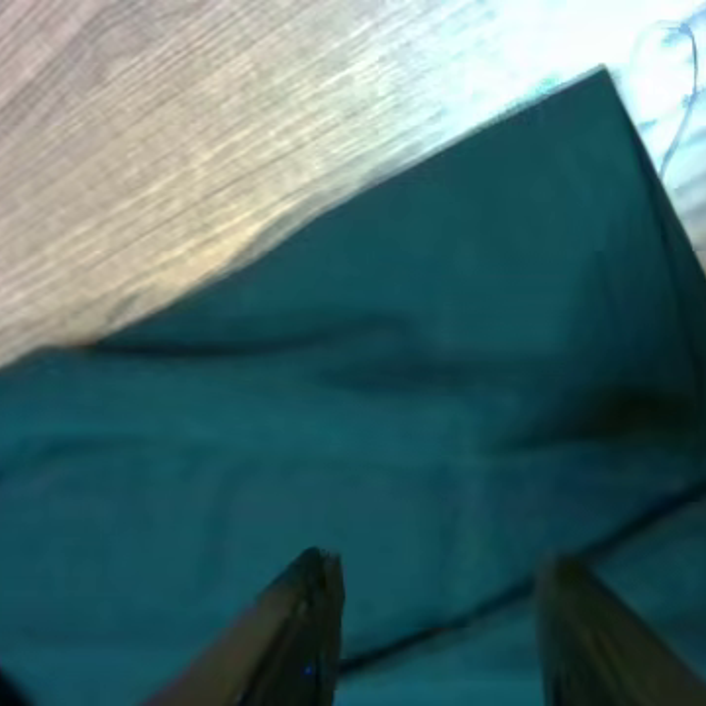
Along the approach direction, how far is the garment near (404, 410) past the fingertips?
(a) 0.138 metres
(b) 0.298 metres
a

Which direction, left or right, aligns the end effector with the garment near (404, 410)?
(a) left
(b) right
a

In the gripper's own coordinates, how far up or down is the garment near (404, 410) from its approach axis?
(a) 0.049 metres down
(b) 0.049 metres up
a

